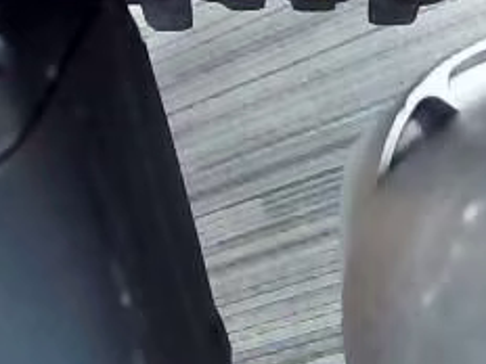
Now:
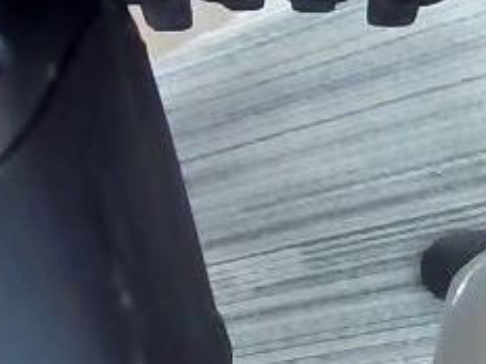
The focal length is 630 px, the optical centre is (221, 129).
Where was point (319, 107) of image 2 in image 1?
[266, 60]
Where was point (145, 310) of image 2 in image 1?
on the gripper
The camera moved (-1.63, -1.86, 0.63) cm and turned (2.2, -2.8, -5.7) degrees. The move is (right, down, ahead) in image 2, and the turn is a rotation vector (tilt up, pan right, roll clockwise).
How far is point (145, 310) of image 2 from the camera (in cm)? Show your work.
Same point in image 1: it moves with the camera, so can't triangulate
Depth ≈ 6.3 cm
